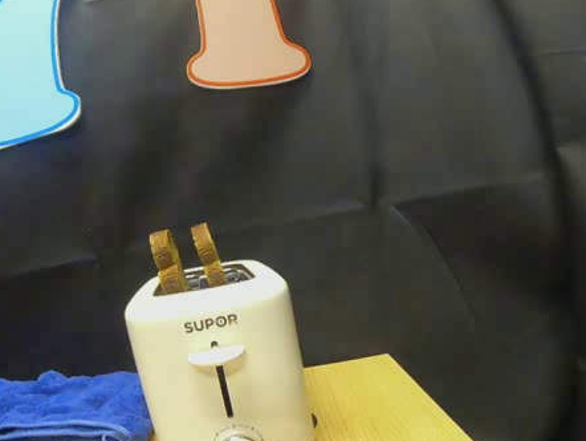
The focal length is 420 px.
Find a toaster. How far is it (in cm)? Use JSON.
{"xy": [215, 339], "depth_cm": 27.9}
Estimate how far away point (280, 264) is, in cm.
52.7
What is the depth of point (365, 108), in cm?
50.3
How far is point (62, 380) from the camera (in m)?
0.49
